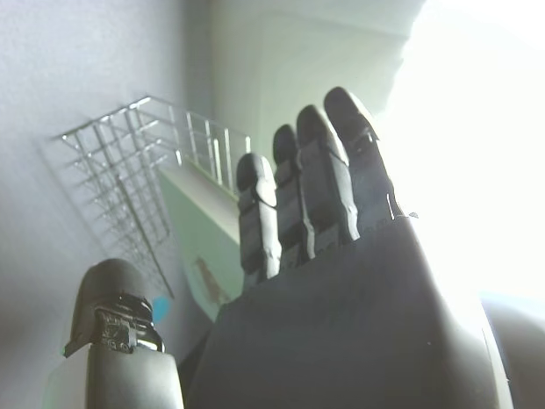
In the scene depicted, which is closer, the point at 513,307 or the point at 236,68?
the point at 236,68

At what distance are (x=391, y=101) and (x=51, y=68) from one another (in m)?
0.377

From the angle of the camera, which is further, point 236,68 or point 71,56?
point 236,68

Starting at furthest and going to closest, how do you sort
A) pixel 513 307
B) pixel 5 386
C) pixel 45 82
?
pixel 513 307 > pixel 5 386 > pixel 45 82

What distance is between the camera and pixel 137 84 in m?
0.339

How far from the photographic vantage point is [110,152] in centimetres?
34.3

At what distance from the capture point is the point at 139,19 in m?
0.310

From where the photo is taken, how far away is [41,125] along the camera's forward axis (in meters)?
0.274

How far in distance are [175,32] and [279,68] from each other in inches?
5.35

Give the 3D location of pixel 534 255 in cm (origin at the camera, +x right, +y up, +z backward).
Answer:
(45.1, -8.8, -45.6)

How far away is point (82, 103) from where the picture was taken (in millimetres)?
296

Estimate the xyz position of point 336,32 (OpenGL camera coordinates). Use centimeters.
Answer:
(8.0, 21.4, -35.4)

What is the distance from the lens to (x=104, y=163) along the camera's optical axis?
0.344 metres

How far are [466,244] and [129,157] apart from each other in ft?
1.824

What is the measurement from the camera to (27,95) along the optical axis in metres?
0.255

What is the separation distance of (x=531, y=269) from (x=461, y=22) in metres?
0.438

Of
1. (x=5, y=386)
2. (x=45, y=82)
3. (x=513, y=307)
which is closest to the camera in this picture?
(x=45, y=82)

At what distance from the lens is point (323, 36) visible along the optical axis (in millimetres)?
361

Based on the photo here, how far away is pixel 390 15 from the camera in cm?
32.7

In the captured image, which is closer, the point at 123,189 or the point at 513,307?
the point at 123,189

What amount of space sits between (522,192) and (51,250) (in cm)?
62.9

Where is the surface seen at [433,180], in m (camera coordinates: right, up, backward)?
(0.252, 0.038, -0.432)

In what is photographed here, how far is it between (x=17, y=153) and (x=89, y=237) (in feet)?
0.432
